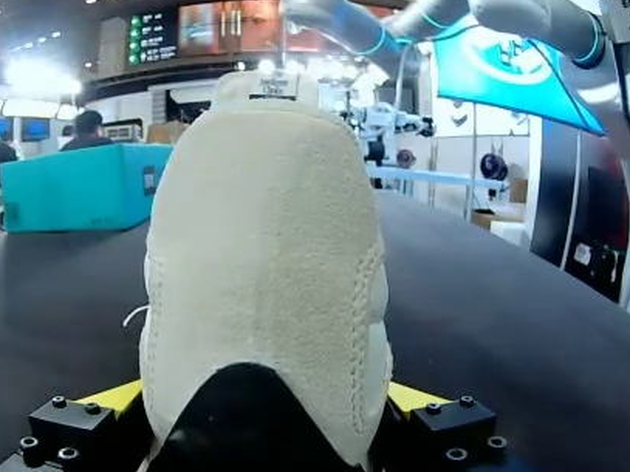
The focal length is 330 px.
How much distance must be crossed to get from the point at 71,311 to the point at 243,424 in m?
0.230

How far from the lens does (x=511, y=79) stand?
123.0 cm

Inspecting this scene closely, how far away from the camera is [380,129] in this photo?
119.94 inches

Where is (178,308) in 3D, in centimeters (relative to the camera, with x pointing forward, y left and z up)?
(6.8, 3.1, -1.6)

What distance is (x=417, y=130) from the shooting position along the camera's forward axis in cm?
297.0

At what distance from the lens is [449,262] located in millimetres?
384

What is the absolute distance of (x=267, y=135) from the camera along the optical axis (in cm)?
7.3

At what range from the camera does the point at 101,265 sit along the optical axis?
0.304m

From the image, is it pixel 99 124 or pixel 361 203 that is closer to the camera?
pixel 361 203

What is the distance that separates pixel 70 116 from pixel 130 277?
685.9 centimetres

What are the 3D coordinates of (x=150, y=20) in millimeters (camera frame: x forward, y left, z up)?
(4652, 2880, 4192)

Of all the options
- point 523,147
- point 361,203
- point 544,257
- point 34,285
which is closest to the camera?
point 361,203

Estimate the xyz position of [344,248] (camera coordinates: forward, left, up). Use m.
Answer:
(0.074, -0.007, -0.003)

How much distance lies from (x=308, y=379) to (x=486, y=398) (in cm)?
14.0

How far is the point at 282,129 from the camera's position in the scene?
0.074 m

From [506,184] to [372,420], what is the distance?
9.674 feet

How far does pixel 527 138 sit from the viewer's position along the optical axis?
277.4 centimetres

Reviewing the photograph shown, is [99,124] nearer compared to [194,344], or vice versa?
[194,344]

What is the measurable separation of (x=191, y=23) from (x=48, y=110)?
10.395 feet

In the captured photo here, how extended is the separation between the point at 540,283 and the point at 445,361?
9.33 inches

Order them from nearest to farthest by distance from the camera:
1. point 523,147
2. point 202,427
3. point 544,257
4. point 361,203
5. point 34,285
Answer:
point 202,427, point 361,203, point 34,285, point 544,257, point 523,147

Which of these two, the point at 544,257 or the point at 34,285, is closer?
the point at 34,285

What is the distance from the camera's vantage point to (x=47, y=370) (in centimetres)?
13.1
